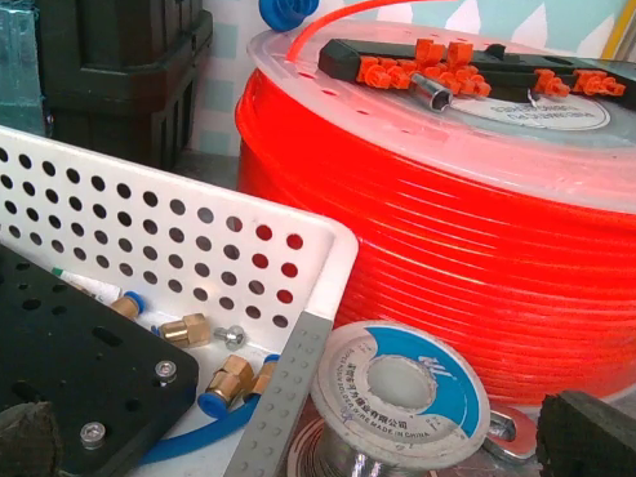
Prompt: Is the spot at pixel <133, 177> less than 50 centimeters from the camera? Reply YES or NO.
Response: YES

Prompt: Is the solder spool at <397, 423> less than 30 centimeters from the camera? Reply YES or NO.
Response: YES

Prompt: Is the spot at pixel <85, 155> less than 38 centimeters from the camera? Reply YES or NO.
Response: YES

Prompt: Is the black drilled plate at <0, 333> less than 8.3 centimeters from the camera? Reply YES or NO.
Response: NO

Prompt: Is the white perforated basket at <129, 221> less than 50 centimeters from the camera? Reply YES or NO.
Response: YES

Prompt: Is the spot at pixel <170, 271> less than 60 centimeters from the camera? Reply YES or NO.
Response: YES

